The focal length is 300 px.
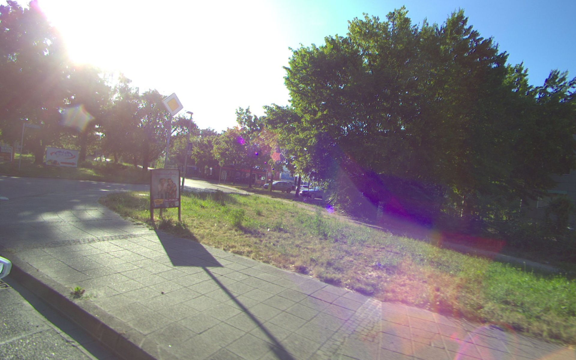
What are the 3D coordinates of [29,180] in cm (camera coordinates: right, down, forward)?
(-1474, -44, 1679)

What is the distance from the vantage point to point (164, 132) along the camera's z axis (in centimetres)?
3193

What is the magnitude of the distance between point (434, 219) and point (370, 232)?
5.03 metres

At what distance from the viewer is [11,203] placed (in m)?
8.50

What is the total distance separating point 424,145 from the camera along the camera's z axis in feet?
52.9

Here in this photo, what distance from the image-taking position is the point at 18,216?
22.1 feet

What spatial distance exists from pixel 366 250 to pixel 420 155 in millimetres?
8698

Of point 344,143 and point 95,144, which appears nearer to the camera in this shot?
point 344,143

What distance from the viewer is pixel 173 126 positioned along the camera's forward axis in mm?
34147

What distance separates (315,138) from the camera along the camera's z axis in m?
12.9

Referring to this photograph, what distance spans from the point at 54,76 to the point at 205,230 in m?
24.8

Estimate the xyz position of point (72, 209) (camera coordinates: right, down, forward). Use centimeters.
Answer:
(-595, 56, 813)

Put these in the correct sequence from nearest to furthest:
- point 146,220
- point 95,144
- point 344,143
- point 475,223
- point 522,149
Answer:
1. point 146,220
2. point 475,223
3. point 344,143
4. point 522,149
5. point 95,144

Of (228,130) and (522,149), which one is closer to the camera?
(522,149)

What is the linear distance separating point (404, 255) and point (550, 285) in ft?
8.29

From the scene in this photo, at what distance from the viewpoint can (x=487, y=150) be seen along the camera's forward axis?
17724 mm

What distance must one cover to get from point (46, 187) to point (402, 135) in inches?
673

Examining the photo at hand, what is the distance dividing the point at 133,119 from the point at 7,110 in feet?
32.8

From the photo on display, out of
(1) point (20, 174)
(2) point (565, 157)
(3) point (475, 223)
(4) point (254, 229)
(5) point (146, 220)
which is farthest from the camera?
(2) point (565, 157)

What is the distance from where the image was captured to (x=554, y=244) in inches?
371

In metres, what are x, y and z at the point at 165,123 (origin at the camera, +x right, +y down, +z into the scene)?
(-13.61, -6.84, 32.59)

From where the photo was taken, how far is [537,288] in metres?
4.95

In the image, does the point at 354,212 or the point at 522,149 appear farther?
the point at 522,149
